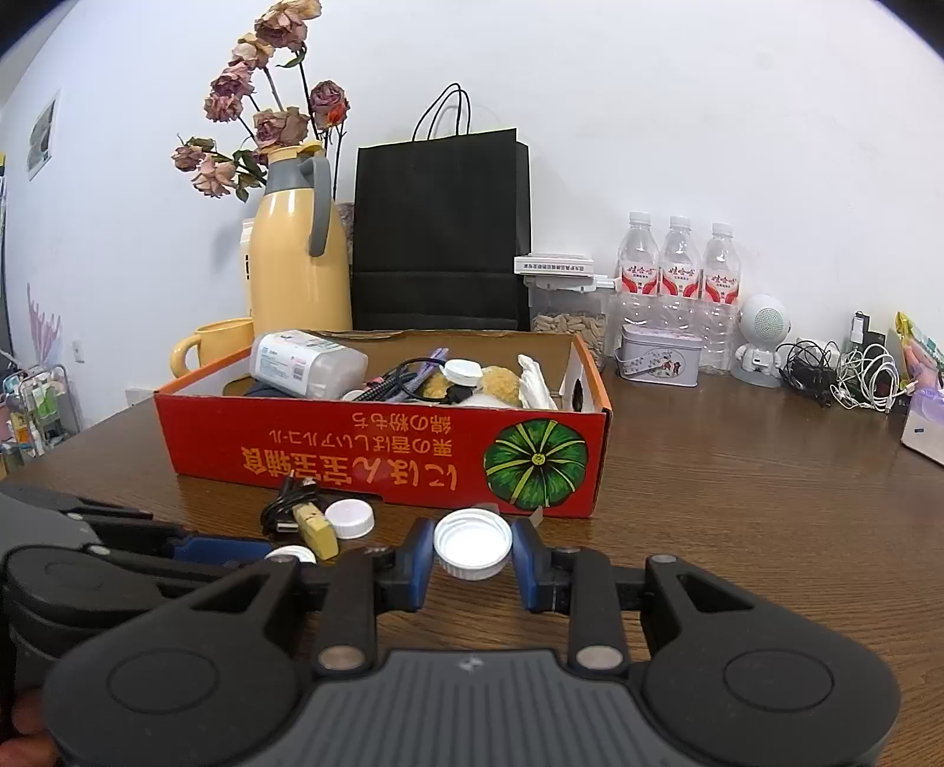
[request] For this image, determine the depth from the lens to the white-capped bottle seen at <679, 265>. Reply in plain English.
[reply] The depth is 547 millimetres.
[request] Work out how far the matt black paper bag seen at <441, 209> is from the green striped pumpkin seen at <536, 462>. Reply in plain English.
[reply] Around 450 millimetres.
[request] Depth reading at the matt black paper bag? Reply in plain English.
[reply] About 554 millimetres from the camera.
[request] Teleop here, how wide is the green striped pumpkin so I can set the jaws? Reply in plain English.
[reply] Close to 60 millimetres.
